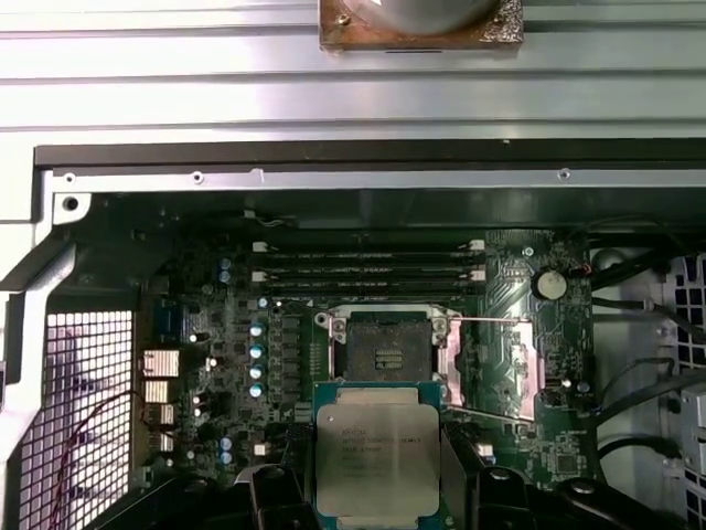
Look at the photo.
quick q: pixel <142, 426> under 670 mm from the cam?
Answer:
Yes
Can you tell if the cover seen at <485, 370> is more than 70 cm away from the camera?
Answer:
No
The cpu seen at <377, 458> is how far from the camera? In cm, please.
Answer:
Around 15.0 cm
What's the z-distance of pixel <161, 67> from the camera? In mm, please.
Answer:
Around 336 mm
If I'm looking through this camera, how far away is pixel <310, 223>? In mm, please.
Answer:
Around 306 mm
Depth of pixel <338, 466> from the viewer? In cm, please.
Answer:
Around 15.0 cm
